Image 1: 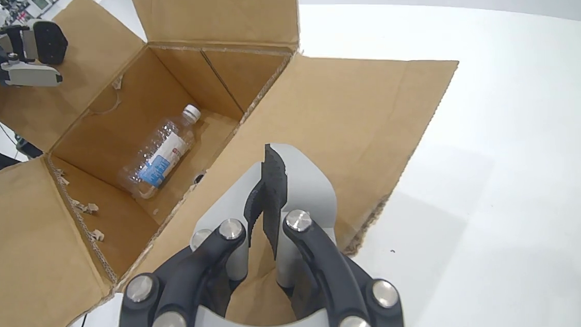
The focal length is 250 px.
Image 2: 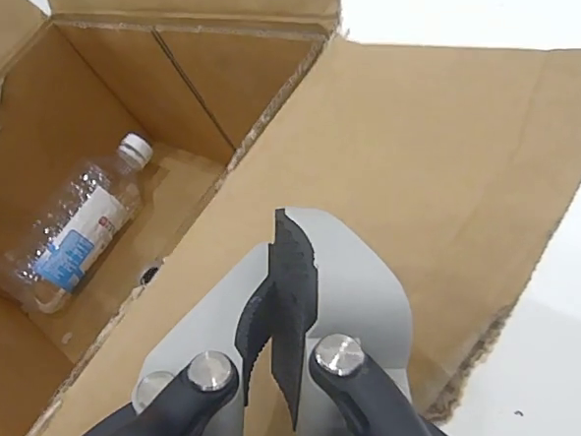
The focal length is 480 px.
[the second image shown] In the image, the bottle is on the left.
